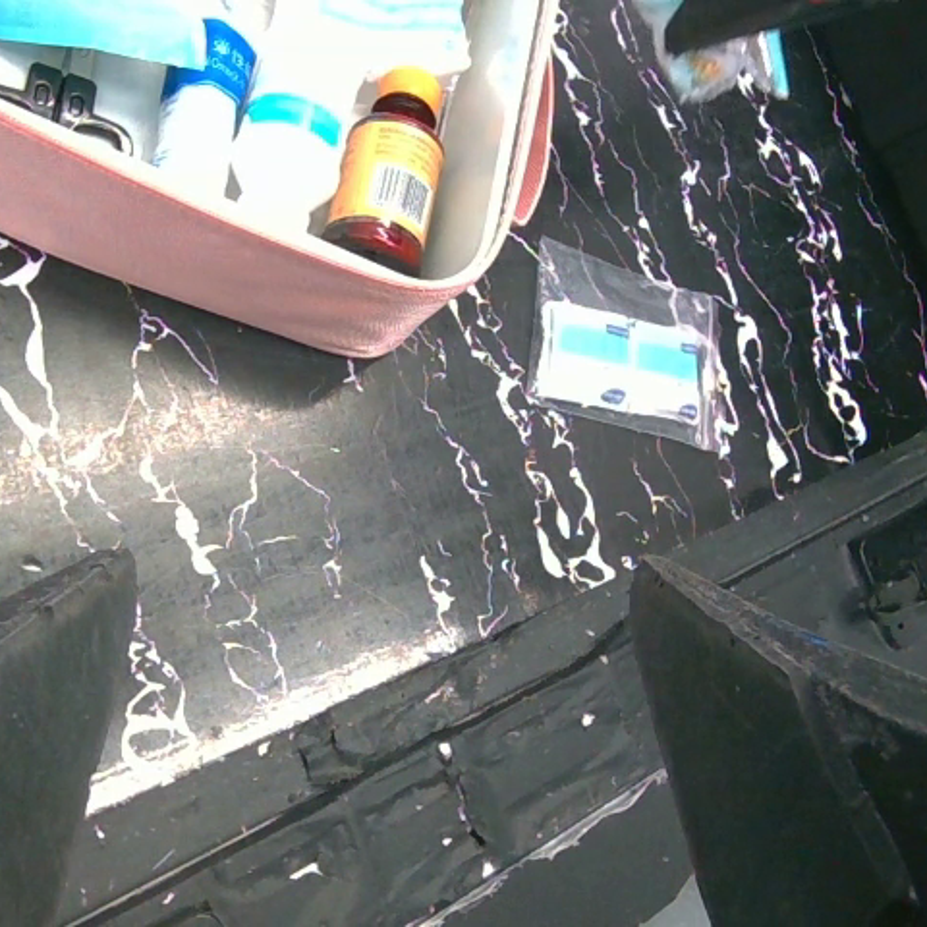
Quick question: the lid at (410, 82) or the kit at (165, 236), which is farther from the gripper's fingertips?
A: the lid B: the kit
=> A: the lid
To reach the brown bottle at (393, 145), does the kit at (165, 236) need to go left or right, judging by the image?
A: left B: right
=> B: right
